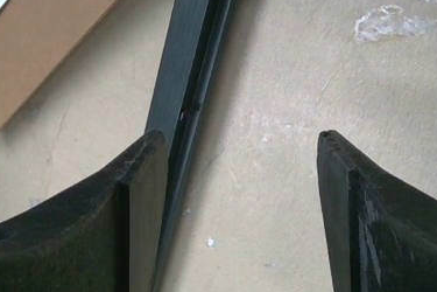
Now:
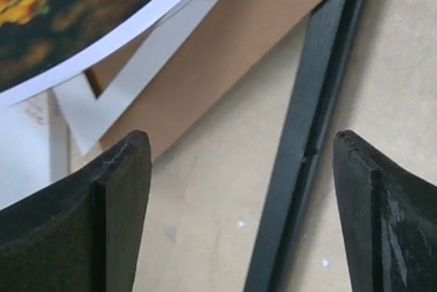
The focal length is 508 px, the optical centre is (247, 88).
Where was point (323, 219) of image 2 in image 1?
[209, 190]
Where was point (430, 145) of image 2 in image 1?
[335, 100]
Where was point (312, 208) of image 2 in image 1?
[196, 177]
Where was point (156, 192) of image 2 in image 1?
[19, 157]
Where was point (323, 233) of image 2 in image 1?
[209, 206]
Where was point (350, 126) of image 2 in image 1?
[241, 77]
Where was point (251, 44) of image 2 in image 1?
out of view
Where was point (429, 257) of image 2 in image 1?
on the gripper
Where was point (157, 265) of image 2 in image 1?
hidden
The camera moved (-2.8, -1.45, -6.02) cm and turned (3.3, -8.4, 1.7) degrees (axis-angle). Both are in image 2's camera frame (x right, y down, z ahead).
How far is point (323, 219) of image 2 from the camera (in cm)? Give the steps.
Match in image 1: (209, 190)
Lens distortion: small
Without the rotation = (209, 190) rotated by (-3.3, 8.4, -1.7) degrees = (287, 221)
Shift in x = 287 - 323 = -36 px
Pixels from centre = 287 - 247 = 40 px
Depth = (focal length * move right - pixels from centre * move ahead) / shift = (508 * (-2.8) - 40 * (-6.02)) / (-36) = (-1422.4 - (-240.8)) / (-36) = -1181.6 / (-36) = 32.8 cm
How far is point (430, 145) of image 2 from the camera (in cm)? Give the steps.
Match in image 1: (335, 100)
Lens distortion: small
Without the rotation = (335, 100) rotated by (-3.3, 8.4, -1.7) degrees = (415, 127)
Shift in y = 127 - 145 = -18 px
Pixels from centre = 127 - 88 = 39 px
Depth = (focal length * move down - pixels from centre * move ahead) / shift = (508 * (-1.45) - 39 * (-6.02)) / (-18) = (-736.6 - (-234.78)) / (-18) = -501.82 / (-18) = 27.9 cm
